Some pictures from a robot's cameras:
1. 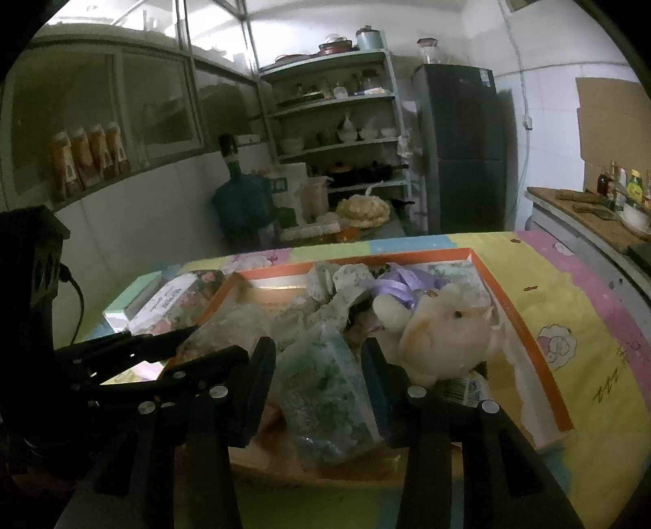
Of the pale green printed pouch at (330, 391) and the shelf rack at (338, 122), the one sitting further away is the shelf rack.
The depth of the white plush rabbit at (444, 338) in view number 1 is 11.6 centimeters.
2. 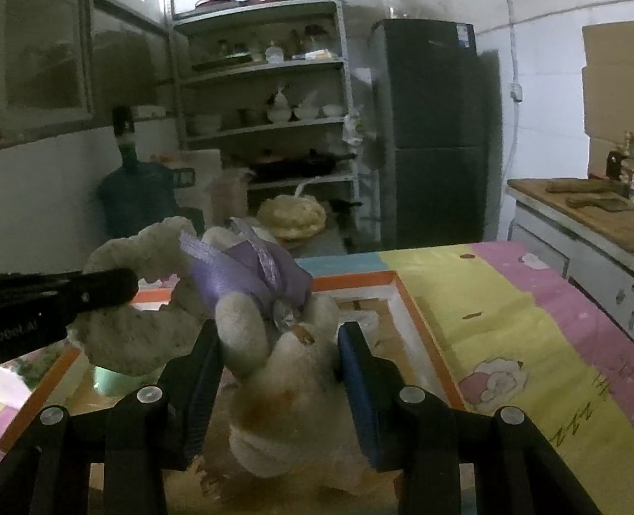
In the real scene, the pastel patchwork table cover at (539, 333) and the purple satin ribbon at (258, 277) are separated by 26.7 centimeters, point to point.
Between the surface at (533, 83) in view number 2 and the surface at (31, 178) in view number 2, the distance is 213.2 centimeters.
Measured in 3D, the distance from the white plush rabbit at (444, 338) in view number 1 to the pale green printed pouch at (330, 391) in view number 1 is 6.5 centimeters.
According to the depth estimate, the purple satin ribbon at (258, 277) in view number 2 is 12.9 centimeters from the camera.
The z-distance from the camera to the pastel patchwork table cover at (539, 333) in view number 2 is 25.6 centimeters.
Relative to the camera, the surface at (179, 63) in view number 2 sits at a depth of 182.4 centimeters.
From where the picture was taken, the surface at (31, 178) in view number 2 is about 61.9 centimeters away.
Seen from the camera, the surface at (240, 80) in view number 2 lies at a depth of 191.5 centimeters.
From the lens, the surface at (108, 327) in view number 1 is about 32.7 centimeters away.
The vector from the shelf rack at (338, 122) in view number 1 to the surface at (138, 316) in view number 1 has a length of 209.2 centimeters.
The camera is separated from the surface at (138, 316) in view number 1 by 21.9 centimeters.
